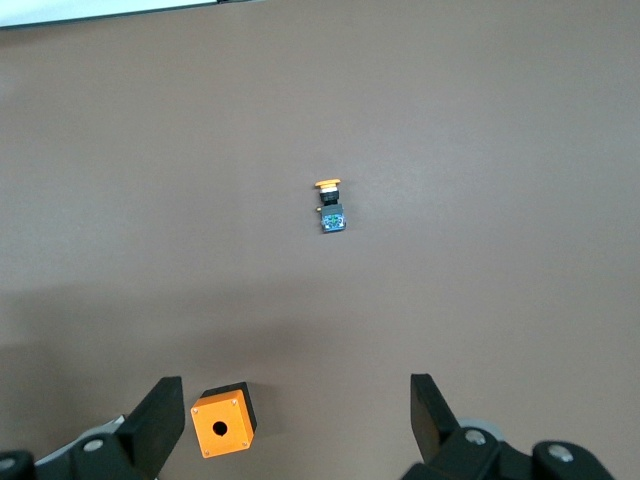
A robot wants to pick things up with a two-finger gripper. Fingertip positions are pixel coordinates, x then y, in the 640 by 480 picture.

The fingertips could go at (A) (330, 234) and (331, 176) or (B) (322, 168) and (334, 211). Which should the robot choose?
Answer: A

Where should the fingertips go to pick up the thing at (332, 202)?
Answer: [[313, 209], [348, 203]]

